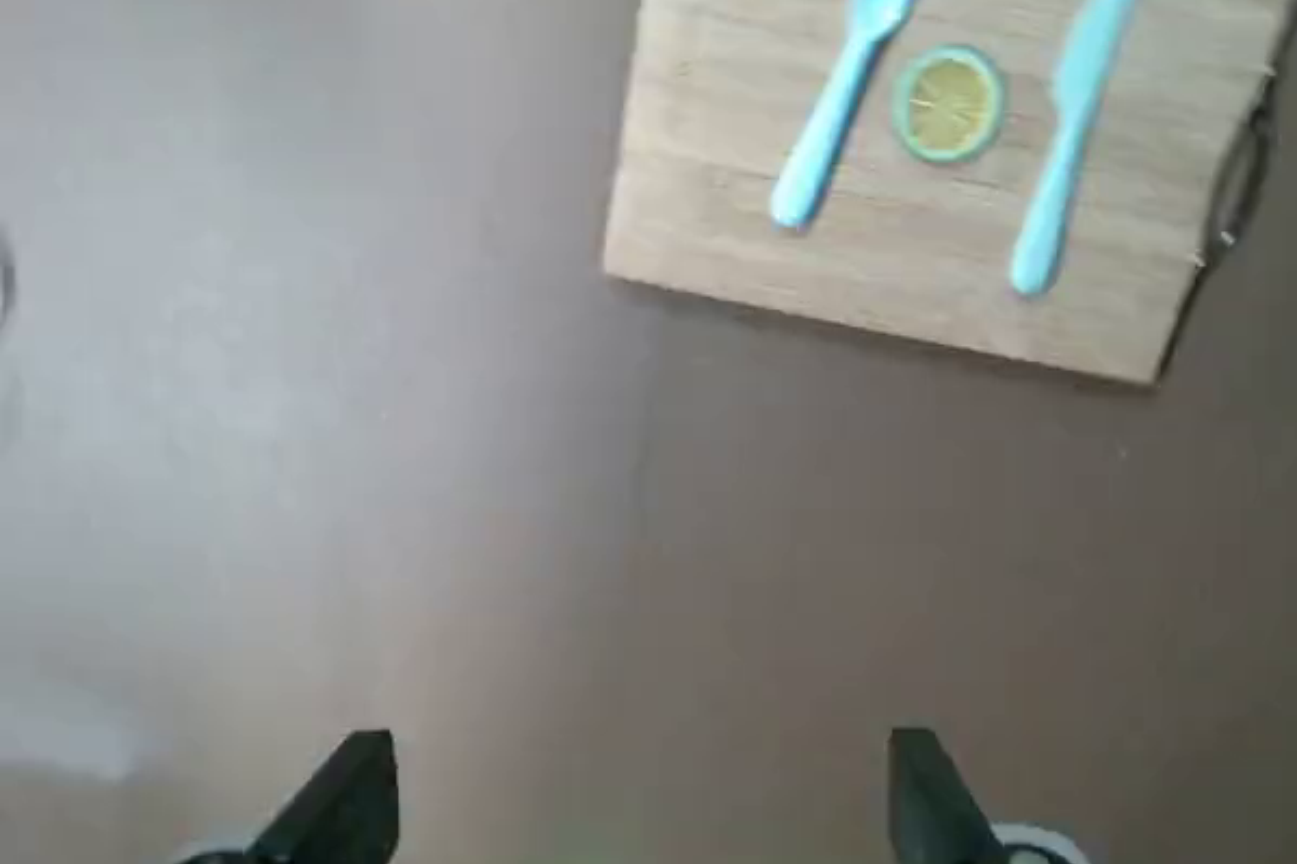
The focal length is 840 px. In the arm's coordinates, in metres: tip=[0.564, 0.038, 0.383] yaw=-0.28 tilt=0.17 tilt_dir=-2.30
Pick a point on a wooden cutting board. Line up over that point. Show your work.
Wooden cutting board: at (906, 245)
Going straight down, the gripper lands at: (730, 368)
Error right in the picture: about 0.100 m
Error up in the picture: about 0.075 m
Picture right, in the arm's axes = (cos(yaw), sin(yaw)) = (cos(-0.28), sin(-0.28)) = (0.961, -0.276)
Picture up, in the arm's axes = (-sin(yaw), cos(yaw)) = (0.276, 0.961)
Move = error right * picture right + error up * picture up = 0.100 * (0.961, -0.276) + 0.075 * (0.276, 0.961) = (0.117, 0.044) m
Goal = tip + move = (0.564, 0.038) + (0.117, 0.044) = (0.681, 0.082) m
Distance to move = sqrt(0.117^2 + 0.044^2) = 0.125 m
Lined up already (within 0.02 m)? 0.125 >= 0.02, so no
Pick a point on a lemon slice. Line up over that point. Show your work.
Lemon slice: at (949, 94)
Going straight down, the gripper lands at: (730, 368)
Error right in the picture: about 0.118 m
Error up in the picture: about 0.155 m
Picture right, in the arm's axes = (cos(yaw), sin(yaw)) = (cos(-0.28), sin(-0.28)) = (0.961, -0.276)
Picture up, in the arm's axes = (-sin(yaw), cos(yaw)) = (0.276, 0.961)
Move = error right * picture right + error up * picture up = 0.118 * (0.961, -0.276) + 0.155 * (0.276, 0.961) = (0.156, 0.116) m
Goal = tip + move = (0.564, 0.038) + (0.156, 0.116) = (0.720, 0.154) m
Distance to move = sqrt(0.156^2 + 0.116^2) = 0.194 m
Lined up already (within 0.02 m)? 0.194 >= 0.02, so no
